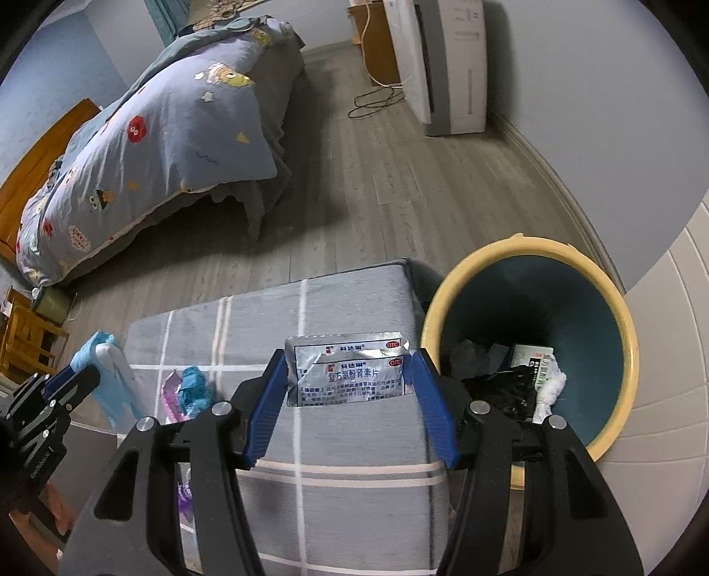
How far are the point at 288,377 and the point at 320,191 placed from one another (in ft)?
2.452

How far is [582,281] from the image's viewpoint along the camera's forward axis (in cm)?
23.7

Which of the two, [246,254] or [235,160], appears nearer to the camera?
[235,160]

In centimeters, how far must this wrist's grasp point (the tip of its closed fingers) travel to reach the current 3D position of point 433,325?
13.7

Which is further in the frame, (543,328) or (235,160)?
(235,160)

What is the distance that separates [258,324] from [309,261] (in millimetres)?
350

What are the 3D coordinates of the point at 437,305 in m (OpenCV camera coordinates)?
(0.083, 0.014, 0.252)

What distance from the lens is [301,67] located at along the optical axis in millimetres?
1482

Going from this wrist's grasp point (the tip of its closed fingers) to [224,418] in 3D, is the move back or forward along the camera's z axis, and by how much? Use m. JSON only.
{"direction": "back", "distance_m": 0.061}

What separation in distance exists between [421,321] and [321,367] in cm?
19.6

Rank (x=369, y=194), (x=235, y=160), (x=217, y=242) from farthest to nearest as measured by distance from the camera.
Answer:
(x=217, y=242), (x=369, y=194), (x=235, y=160)

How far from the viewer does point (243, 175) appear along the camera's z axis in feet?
1.930

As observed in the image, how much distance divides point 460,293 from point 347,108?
1166 mm

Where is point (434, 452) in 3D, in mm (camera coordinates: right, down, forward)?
(78, 153, 215)

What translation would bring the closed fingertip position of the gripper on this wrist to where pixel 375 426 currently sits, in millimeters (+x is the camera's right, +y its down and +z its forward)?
(23, 97, 114)

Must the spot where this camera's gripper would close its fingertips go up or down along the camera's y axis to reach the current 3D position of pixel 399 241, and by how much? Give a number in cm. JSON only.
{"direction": "up", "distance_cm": 15.1}

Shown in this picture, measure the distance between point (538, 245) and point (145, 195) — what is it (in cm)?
92.6

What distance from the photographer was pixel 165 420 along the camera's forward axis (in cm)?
29.7

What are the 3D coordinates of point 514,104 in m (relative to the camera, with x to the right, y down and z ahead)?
(0.510, -0.579, 0.586)

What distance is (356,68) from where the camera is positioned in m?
1.428

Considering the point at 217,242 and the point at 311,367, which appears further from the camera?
the point at 217,242

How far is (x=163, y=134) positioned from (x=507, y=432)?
2.586 feet

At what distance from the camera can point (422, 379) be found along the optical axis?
0.099 meters

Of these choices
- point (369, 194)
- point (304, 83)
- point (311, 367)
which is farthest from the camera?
point (304, 83)

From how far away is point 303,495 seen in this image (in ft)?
0.729

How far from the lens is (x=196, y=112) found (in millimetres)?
446

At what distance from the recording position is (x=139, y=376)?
34.3 centimetres
